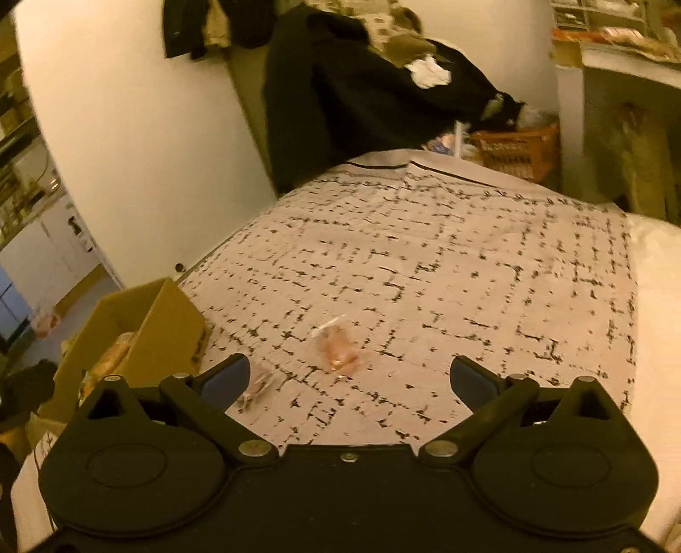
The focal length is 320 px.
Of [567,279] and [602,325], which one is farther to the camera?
[567,279]

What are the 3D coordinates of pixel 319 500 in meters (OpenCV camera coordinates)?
(-0.005, 0.036, 0.043)

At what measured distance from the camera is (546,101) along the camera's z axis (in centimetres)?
60.6

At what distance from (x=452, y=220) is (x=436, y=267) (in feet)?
0.294

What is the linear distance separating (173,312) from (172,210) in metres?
1.160

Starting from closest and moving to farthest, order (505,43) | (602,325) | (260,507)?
(260,507)
(602,325)
(505,43)

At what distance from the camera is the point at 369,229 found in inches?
16.34

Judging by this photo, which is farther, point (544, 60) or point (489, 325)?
point (544, 60)

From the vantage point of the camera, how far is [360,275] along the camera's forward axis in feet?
1.192

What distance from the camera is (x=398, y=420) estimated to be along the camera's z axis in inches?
8.55

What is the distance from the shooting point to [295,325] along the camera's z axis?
1.107 feet

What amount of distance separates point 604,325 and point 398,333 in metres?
0.191

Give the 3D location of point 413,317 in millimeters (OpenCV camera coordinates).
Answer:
(60, 35, 295)

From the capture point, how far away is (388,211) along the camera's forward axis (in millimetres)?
438

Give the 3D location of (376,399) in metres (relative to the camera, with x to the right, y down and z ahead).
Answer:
(0.021, 0.094, 0.238)

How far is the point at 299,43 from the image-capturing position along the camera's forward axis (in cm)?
43.3

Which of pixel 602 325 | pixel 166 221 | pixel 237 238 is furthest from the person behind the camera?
pixel 166 221

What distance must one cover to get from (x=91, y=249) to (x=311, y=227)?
142.7 cm

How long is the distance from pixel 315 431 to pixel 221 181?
56.02 inches

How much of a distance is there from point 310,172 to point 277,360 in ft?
1.401

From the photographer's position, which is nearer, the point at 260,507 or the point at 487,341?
the point at 260,507

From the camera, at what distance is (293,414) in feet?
0.828

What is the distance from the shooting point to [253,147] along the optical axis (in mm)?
1464
